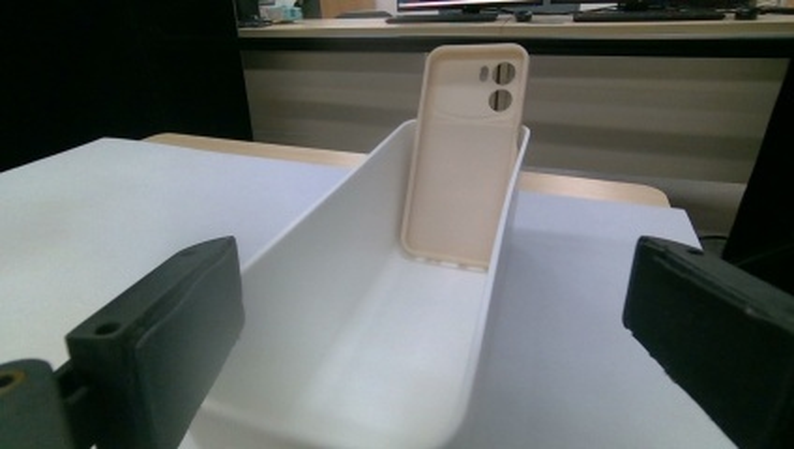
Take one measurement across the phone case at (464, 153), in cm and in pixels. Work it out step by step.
Real span ≈ 17.0 cm
Edges: (449, 261), (481, 44)
Span in pixels = √((481 - 449)² + (261 - 44)²) = 219 px
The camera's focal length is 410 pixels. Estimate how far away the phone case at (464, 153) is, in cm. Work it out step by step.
Distance from the camera = focal length × real span / span in pixels = 410 × 17.0 / 219 = 31.8 cm
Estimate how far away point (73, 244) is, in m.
0.371
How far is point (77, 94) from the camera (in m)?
1.109
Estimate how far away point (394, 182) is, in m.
0.307
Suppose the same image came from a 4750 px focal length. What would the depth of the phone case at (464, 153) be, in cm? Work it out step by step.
Distance from the camera = focal length × real span / span in pixels = 4750 × 17.0 / 219 = 368.7 cm
